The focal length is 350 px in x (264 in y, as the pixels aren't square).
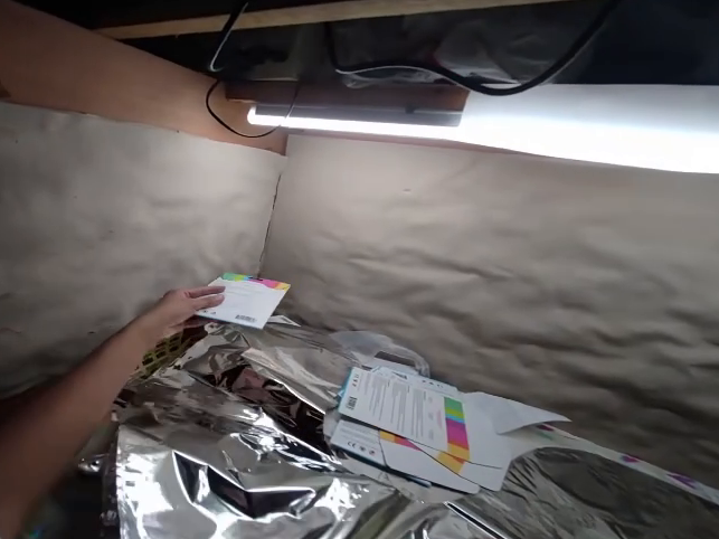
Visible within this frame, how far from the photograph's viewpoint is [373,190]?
0.640 metres

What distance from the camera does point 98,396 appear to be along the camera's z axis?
1.102 feet

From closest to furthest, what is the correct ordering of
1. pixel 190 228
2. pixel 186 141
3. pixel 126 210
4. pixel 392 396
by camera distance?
pixel 126 210 → pixel 186 141 → pixel 190 228 → pixel 392 396

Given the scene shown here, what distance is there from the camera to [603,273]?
587mm

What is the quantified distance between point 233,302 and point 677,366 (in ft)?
2.150

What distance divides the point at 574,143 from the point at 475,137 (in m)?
0.087

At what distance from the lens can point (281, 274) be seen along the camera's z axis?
0.785 metres

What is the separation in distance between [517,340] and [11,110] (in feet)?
2.572

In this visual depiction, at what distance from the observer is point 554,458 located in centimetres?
61.0

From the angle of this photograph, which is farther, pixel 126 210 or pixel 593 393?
pixel 593 393

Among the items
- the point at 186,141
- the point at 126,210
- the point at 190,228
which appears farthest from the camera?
the point at 190,228

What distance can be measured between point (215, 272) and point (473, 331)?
495mm

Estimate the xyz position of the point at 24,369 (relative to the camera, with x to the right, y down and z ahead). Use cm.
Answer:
(-42.0, 16.8, 36.6)

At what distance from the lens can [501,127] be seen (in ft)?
1.271

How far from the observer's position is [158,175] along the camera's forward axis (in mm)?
433

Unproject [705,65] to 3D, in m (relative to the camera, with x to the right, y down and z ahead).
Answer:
(0.338, -0.271, 0.428)

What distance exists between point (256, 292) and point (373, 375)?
0.964ft

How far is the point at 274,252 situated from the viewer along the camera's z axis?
0.775 m

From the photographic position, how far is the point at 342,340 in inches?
29.37

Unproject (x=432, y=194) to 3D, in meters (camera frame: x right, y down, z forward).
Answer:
(0.111, -0.163, 0.611)

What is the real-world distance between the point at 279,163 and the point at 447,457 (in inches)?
27.81

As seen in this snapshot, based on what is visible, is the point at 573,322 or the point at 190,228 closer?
the point at 190,228

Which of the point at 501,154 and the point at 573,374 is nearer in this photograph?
the point at 501,154
